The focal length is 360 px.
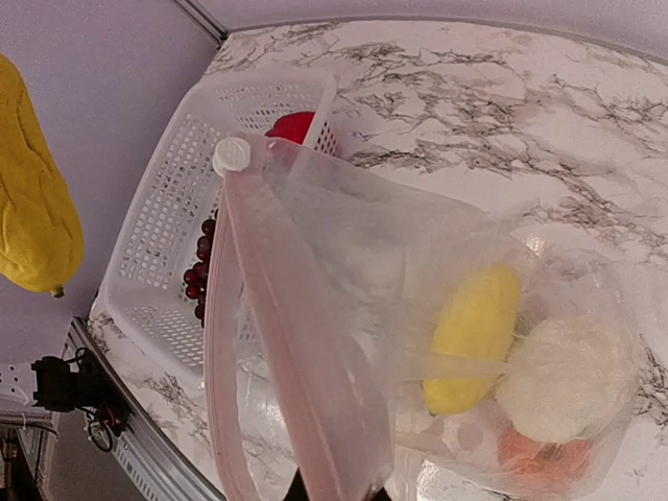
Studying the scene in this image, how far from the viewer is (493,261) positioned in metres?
0.308

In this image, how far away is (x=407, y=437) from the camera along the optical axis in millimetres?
291

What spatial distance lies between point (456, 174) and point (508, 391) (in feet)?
0.728

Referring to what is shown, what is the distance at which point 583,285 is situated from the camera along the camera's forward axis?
26.9 centimetres

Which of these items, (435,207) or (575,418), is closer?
(575,418)

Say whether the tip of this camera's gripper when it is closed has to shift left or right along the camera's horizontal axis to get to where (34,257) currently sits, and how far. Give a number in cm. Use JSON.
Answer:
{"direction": "left", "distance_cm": 11.2}

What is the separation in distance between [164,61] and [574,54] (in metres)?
0.756

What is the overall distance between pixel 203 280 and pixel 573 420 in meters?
0.422

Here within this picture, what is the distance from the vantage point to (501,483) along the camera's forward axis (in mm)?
260

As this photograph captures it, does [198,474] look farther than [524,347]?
Yes

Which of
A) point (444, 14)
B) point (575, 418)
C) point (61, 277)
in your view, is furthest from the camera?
point (444, 14)

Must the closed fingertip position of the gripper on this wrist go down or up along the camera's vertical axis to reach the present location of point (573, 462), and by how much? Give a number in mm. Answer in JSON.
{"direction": "down", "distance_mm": 148}

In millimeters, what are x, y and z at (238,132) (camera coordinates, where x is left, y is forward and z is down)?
(133, 520, -176)

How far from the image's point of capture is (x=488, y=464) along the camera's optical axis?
272mm

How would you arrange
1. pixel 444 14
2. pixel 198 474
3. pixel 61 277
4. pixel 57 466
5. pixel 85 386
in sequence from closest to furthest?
pixel 61 277
pixel 198 474
pixel 444 14
pixel 85 386
pixel 57 466

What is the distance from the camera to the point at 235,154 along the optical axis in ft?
0.337

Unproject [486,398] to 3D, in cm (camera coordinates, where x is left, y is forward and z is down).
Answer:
(-14.2, 27.6, 13.2)

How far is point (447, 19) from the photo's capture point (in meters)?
0.425

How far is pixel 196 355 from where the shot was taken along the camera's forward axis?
36.1 centimetres

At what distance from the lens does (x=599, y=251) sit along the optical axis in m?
0.268

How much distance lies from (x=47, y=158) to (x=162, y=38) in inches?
28.07

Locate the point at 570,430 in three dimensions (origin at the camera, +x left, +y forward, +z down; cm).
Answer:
(-20.7, 22.8, 15.5)

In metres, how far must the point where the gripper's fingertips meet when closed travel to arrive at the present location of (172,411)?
0.456

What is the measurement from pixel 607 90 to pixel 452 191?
231 mm

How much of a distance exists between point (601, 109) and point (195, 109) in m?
0.522

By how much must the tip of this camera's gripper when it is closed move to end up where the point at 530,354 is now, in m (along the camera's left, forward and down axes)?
(-0.180, 0.179, 0.042)

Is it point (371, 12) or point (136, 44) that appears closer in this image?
point (371, 12)
